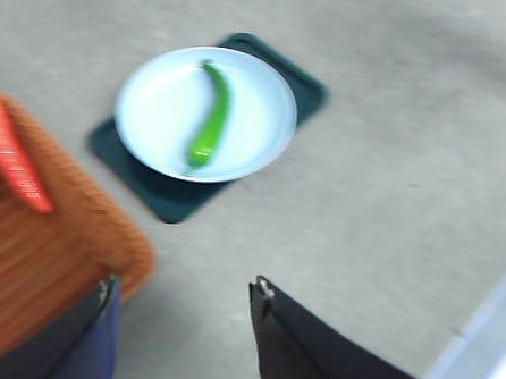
After mirroring the image top-to-bottom, is the plate at pixel (167, 98) on the left or right side?
left

Splitting the image down the middle, would the right piece hold more or less of the plate at pixel (167, 98) than the left piece?
less

